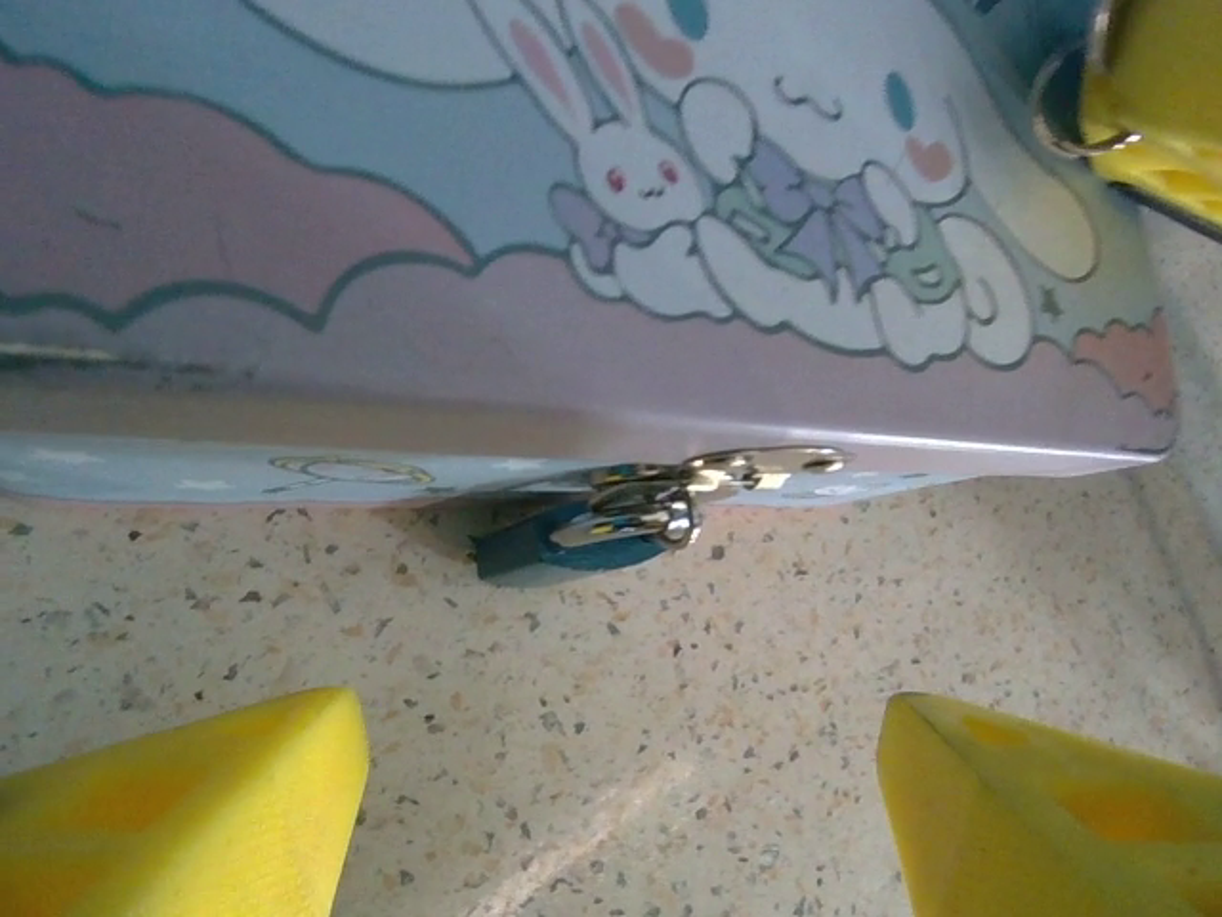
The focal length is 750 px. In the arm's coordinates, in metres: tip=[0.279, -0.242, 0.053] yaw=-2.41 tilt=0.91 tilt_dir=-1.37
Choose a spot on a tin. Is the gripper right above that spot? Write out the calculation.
Tin: at (480, 230)
Spot straight below the gripper: (488, 712)
Gap right in the image ≈ -0.036 m
Gap up in the image ≈ 0.041 m
Image right, in the arm's axes = (cos(yaw), sin(yaw)) = (cos(-2.41), sin(-2.41)) = (-0.744, -0.668)
Image up, in the arm's axes = (-sin(yaw), cos(yaw)) = (0.668, -0.744)
Move = gap right * image right + gap up * image up = -0.036 * (-0.744, -0.668) + 0.041 * (0.668, -0.744) = (0.054, -0.006) m
New position = tip + move = (0.279, -0.242) + (0.054, -0.006) = (0.333, -0.248) m
Distance to move = sqrt(0.054^2 + (-0.006)^2) = 0.054 m
Lined up (within 0.02 m)? 0.054 >= 0.02, so no
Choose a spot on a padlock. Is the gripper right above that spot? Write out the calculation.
Padlock: at (569, 539)
Spot straight below the gripper: (488, 712)
Gap right in the image ≈ -0.001 m
Gap up in the image ≈ 0.026 m
Image right, in the arm's axes = (cos(yaw), sin(yaw)) = (cos(-2.41), sin(-2.41)) = (-0.744, -0.668)
Image up, in the arm's axes = (-sin(yaw), cos(yaw)) = (0.668, -0.744)
Move = gap right * image right + gap up * image up = -0.001 * (-0.744, -0.668) + 0.026 * (0.668, -0.744) = (0.018, -0.019) m
New position = tip + move = (0.279, -0.242) + (0.018, -0.019) = (0.297, -0.261) m
Distance to move = sqrt(0.018^2 + (-0.019)^2) = 0.026 m
Lined up (within 0.02 m)? 0.026 >= 0.02, so no
